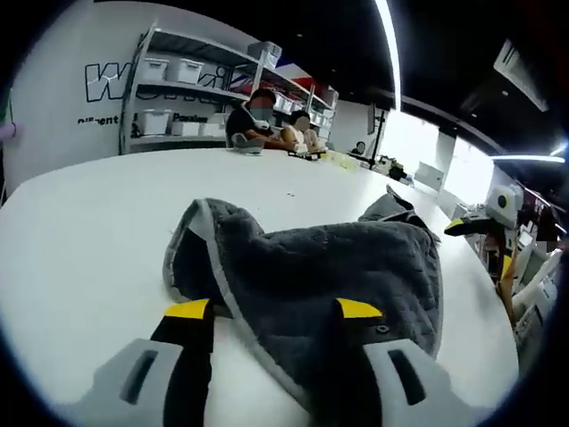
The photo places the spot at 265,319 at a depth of 11.4 centimetres.
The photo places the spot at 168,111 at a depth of 145.1 centimetres.
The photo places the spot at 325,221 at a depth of 32.4 centimetres.
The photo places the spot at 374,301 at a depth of 13.7 centimetres.
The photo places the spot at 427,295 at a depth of 14.9 centimetres.
